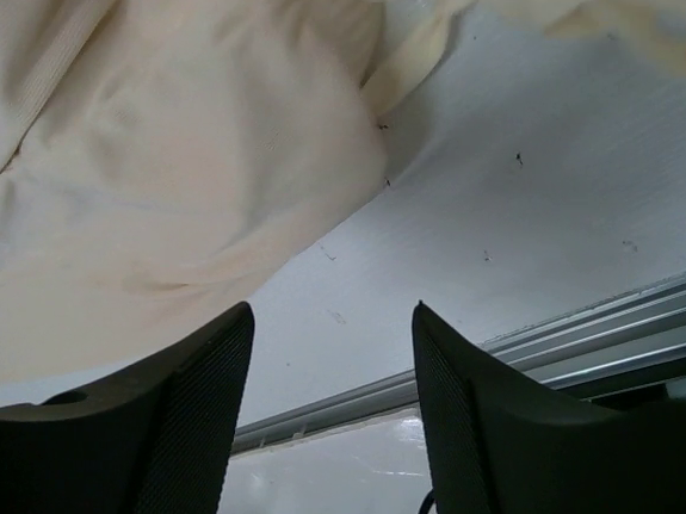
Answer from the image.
distance from camera to pixel <125, 113> = 6.9 inches
farther from camera (pixel <471, 494> vs pixel <154, 246>) = Pixel <154, 246>
viewer distance to pixel <338, 285> = 9.5 inches
more distant of pixel <227, 296> / pixel <375, 209> = Pixel <227, 296>
pixel <167, 320> distance to camera = 11.0 inches
